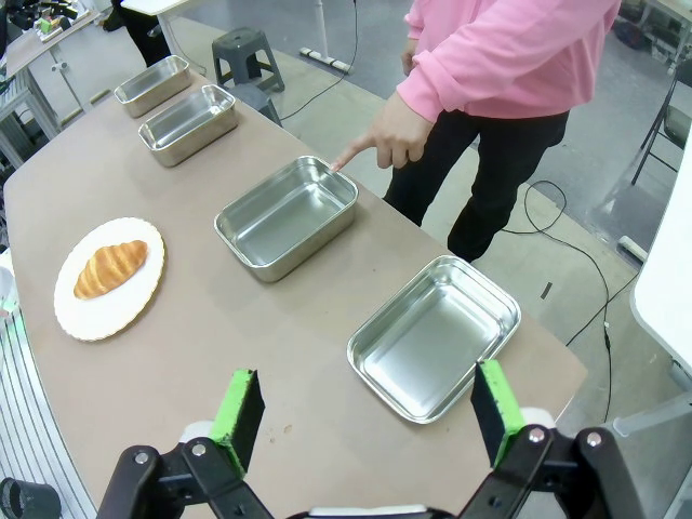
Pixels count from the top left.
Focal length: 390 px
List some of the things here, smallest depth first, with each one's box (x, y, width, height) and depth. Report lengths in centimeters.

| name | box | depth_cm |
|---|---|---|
| silver metal tray | [347, 256, 174, 168] | 45.5 |
| white plate | [54, 217, 110, 124] | 49.9 |
| croissant | [74, 240, 73, 60] | 51.4 |
| silver metal tray | [215, 157, 143, 125] | 57.2 |
| silver metal tray | [139, 84, 99, 83] | 73.7 |
| silver metal tray | [115, 55, 77, 63] | 85.5 |
| gray plastic stool | [225, 83, 57, 44] | 152.0 |
| gray plastic stool | [212, 27, 72, 65] | 198.0 |

